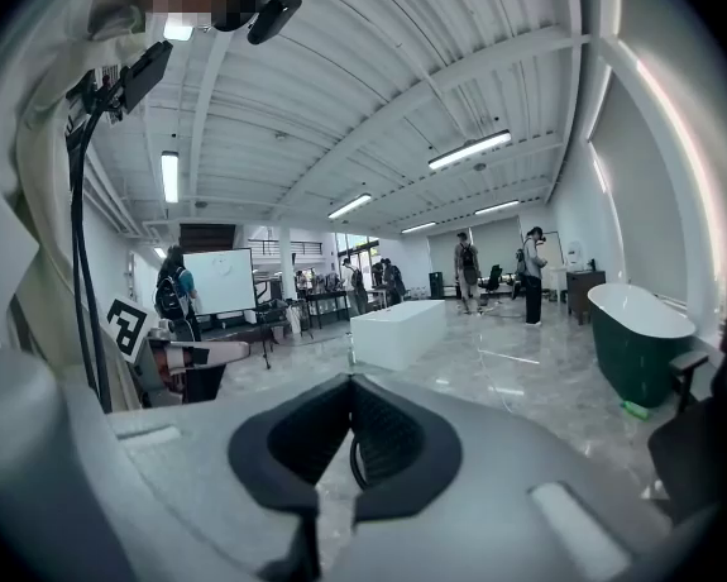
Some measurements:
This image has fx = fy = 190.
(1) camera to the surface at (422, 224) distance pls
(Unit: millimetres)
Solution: Approximately 5073 mm.
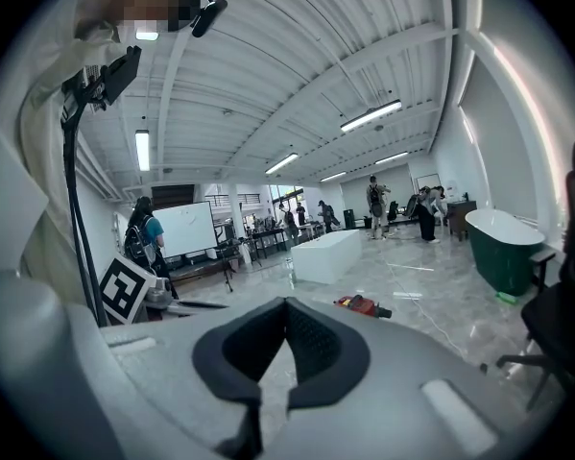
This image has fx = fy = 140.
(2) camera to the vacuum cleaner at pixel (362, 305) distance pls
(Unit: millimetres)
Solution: Approximately 760 mm.
